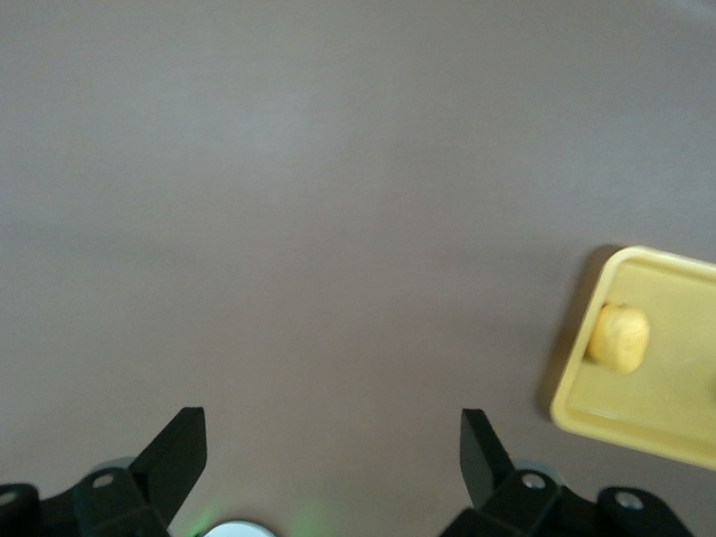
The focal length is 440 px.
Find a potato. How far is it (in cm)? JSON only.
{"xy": [619, 337], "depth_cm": 54.8}
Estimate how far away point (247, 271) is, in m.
0.62
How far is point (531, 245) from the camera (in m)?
0.57
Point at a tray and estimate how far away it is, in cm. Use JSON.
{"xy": [661, 393], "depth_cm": 58.8}
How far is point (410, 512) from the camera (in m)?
0.67
